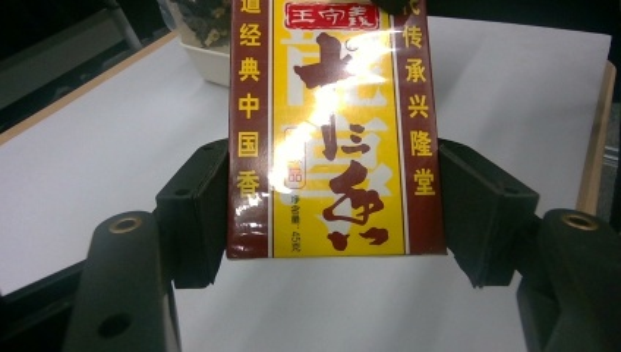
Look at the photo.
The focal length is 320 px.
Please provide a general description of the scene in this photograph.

A yellow and maroon package printed with Chinese characters is positioned between two dark gripper fingers. Beneath it is a white surface with a light brown edge, and a pale container holding dark contents is partly visible behind the package.

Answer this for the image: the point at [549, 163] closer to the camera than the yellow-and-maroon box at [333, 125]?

no

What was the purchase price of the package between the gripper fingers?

The photo cannot show that.

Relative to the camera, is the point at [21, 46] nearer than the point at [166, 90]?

no

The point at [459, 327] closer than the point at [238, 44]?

no

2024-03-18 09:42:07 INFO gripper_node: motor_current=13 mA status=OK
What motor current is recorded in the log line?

The recorded motor current is 13 mA.

